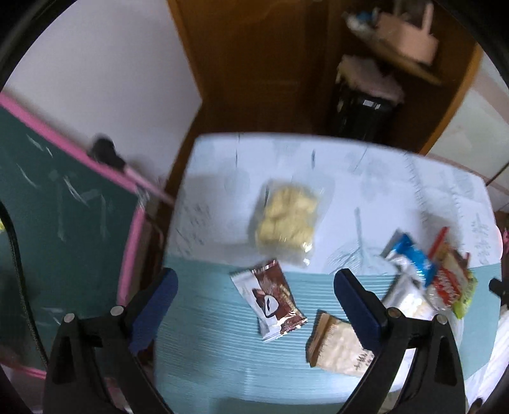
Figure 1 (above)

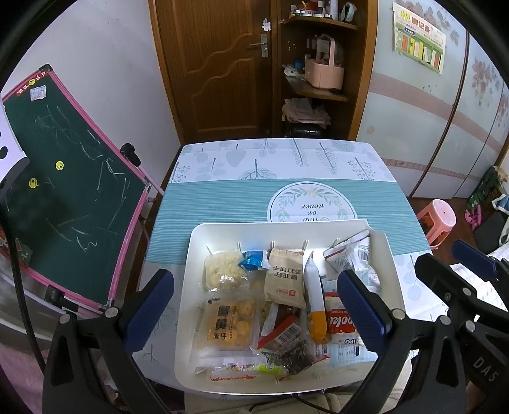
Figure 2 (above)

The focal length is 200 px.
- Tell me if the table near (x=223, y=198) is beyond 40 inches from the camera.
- no
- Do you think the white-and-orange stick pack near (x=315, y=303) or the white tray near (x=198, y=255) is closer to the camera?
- The white-and-orange stick pack is in front.
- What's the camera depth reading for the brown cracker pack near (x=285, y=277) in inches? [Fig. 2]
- About 10.9 inches.
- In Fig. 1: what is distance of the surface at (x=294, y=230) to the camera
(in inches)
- Depth: 7.9 inches.
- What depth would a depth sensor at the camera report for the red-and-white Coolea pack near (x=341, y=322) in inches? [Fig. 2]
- Depth: 8.2 inches.
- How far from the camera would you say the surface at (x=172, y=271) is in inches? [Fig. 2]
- Approximately 13.5 inches.
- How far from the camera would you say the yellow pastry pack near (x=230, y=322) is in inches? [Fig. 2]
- The camera is 9.1 inches from the yellow pastry pack near (x=230, y=322).
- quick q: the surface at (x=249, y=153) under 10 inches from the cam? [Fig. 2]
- no
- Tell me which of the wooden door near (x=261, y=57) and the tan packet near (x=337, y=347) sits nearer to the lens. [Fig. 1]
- The nearer one is the tan packet.
